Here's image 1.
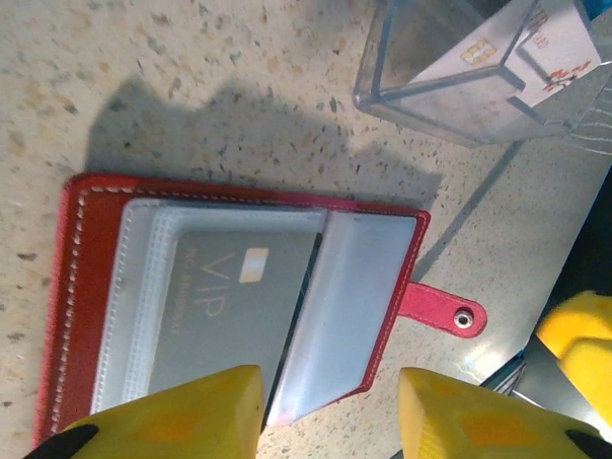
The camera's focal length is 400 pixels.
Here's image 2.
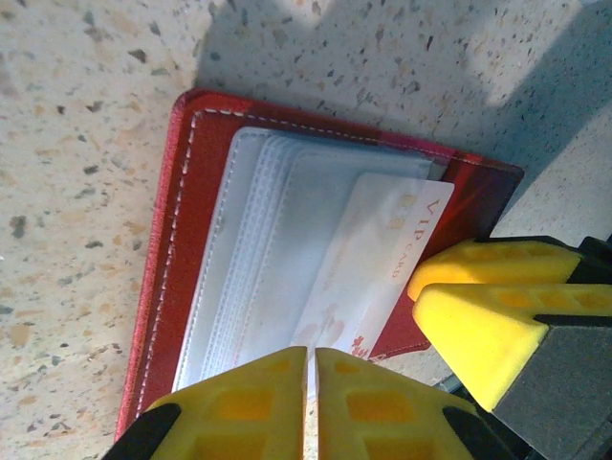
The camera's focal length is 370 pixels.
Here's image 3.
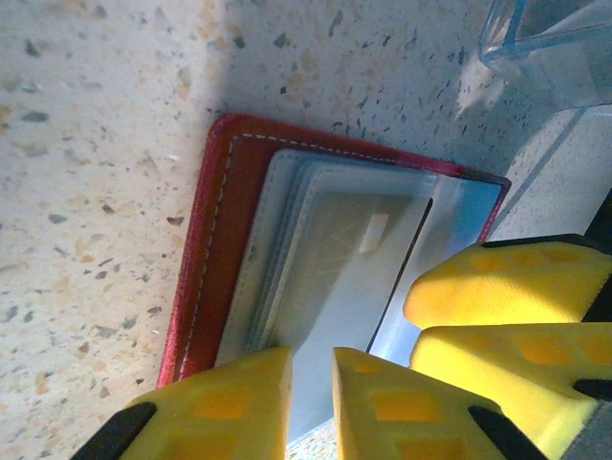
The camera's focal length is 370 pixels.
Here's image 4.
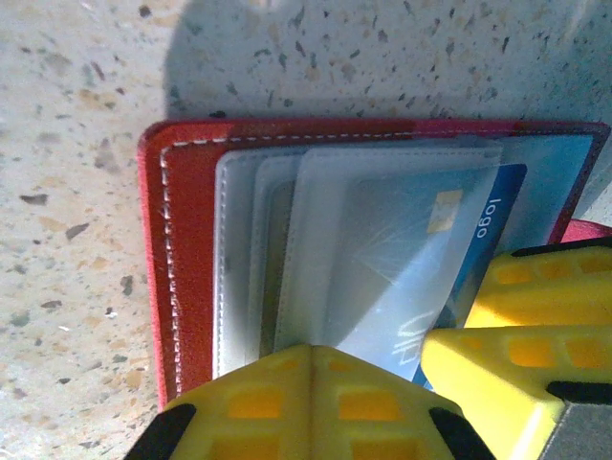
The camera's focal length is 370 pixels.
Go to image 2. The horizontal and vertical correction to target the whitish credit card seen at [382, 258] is 0.9 inches right and 0.4 inches up.
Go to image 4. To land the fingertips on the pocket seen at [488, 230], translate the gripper 2.3 inches right, 0.7 inches up and 1.6 inches forward.
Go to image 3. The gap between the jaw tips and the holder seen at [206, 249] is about 1.7 inches.
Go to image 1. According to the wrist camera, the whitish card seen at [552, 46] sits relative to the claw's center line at 2.8 inches up.
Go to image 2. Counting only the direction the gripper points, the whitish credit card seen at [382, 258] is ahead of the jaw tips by 1.4 inches.
